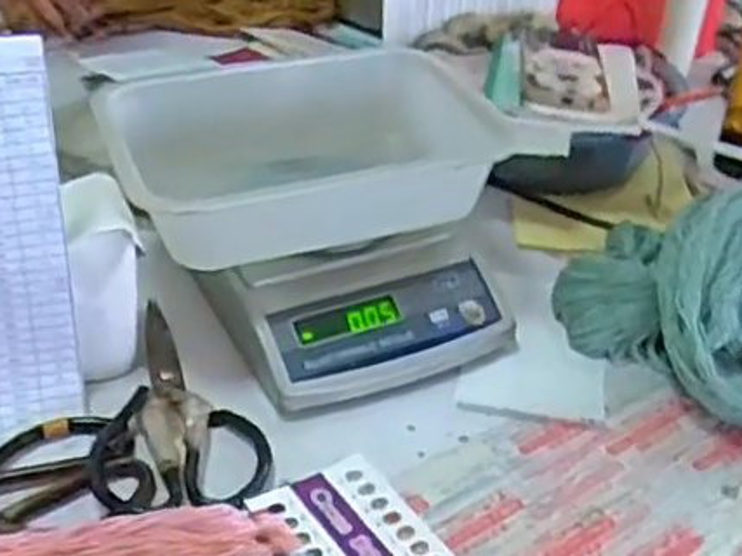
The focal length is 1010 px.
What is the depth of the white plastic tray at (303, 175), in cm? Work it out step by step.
Opposite edges: (120, 183), (511, 127)
Actual size parallel to the image plane ≈ 30.1 cm
Size in pixels = √((511 − 120)² + (183 − 127)²) = 395 px
Distance = focal length × actual size ÷ size in pixels = 1010 × 30.1 ÷ 395 = 77.0 cm
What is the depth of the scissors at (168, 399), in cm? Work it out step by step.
Opposite edges: (151, 300), (150, 509)
Actual size parallel to the image plane ≈ 14.1 cm
Size in pixels = √((151 − 150)² + (509 − 300)²) = 209 px
Distance = focal length × actual size ÷ size in pixels = 1010 × 14.1 ÷ 209 = 68.1 cm
